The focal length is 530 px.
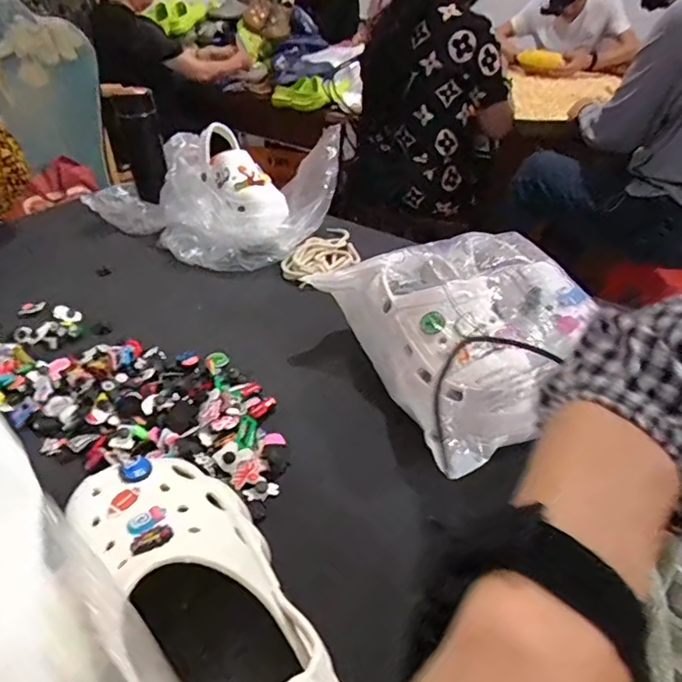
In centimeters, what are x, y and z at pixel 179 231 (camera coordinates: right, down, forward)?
(-24.8, -16.8, 81.6)

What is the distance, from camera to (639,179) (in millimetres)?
1246

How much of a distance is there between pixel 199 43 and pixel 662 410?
108.40 inches

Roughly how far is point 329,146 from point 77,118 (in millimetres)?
972

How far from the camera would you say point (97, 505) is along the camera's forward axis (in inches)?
14.62

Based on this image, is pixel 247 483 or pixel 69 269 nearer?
pixel 247 483

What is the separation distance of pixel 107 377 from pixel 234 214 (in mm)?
329

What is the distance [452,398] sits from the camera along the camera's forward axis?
469 mm

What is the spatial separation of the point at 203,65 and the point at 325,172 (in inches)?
64.17

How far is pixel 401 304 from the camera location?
21.76 inches

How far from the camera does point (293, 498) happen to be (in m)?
0.47

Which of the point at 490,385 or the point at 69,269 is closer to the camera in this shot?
the point at 490,385

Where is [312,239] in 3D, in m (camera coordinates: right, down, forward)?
(-0.043, -0.155, 0.810)

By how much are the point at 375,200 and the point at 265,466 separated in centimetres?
151.8

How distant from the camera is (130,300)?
2.359 feet

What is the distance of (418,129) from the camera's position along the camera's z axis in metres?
1.49

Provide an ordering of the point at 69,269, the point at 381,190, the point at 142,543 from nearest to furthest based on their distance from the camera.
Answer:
1. the point at 142,543
2. the point at 69,269
3. the point at 381,190

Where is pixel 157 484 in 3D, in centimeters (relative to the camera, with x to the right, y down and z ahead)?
(-13.3, 10.4, 38.4)

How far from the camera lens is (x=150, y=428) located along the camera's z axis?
1.647ft

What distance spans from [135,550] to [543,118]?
181.5cm

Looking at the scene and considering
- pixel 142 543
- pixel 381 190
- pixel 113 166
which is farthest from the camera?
pixel 381 190

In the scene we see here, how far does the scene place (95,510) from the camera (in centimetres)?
36.8

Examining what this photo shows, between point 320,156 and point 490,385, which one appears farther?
point 320,156
